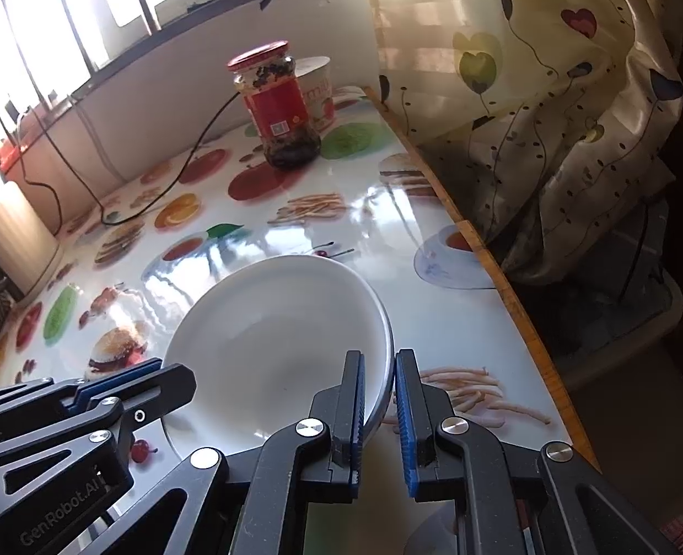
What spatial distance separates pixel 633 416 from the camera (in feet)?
1.263

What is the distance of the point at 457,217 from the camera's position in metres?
0.237

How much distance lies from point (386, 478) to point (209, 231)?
0.908 ft

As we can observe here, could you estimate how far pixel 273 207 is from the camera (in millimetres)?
315

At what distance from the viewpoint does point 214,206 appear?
0.355 m

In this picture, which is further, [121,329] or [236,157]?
[236,157]

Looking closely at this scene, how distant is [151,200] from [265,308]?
382 millimetres

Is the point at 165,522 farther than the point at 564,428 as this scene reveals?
No

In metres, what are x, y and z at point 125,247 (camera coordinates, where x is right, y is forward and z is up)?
(-0.278, 0.369, 0.037)

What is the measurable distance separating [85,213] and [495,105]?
74.1cm

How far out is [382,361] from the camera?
0.392ft

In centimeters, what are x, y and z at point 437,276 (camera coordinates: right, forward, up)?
(6.0, 20.6, 0.1)

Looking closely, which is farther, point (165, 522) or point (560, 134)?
point (560, 134)

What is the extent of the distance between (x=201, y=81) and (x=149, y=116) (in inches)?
4.56

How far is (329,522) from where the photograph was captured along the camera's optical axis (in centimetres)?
13.3

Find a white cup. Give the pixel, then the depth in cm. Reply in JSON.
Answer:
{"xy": [320, 87], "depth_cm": 36.6}

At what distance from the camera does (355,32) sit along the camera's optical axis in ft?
1.423

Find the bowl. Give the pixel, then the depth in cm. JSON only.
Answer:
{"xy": [276, 338], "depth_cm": 17.2}

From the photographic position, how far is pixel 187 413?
14.0 centimetres
